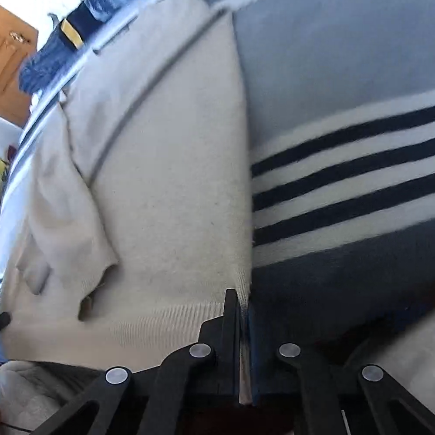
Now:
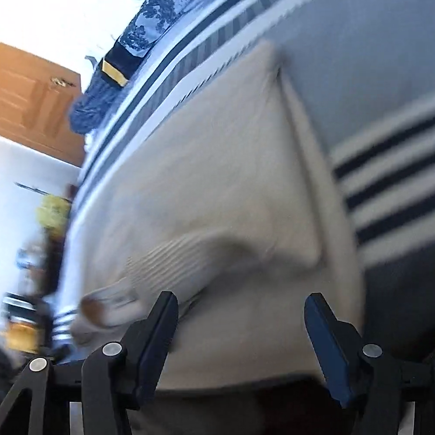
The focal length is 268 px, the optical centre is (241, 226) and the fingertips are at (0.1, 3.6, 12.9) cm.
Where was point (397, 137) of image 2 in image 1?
[342, 135]
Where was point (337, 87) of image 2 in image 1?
[290, 76]
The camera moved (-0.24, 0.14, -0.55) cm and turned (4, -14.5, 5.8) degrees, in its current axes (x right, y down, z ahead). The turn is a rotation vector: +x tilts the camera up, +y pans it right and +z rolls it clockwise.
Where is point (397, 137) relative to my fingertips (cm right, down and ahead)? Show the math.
In image 1: (342, 135)
Lens distortion: too large to triangulate
Depth by eye: about 13.2 cm
Right of the camera: about 9.2 cm
Down from the camera: about -5.2 cm
From the fingertips = (right, down, depth) - fingertips = (9.2, -5.2, 13.2) - (0.1, 3.6, 12.9) = (9.1, -8.8, 0.3) cm
Between the fingers? no
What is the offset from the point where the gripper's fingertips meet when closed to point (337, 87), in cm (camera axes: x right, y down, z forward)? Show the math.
In image 1: (290, 76)
Lens distortion: too large to triangulate
Depth by eye: about 17.1 cm
Right of the camera: about 7.2 cm
Down from the camera: about -10.3 cm
From the fingertips = (right, down, depth) - fingertips = (7.2, -10.3, 17.1) - (0.1, 3.6, 12.9) = (7.1, -13.9, 4.2) cm
Between the fingers? no
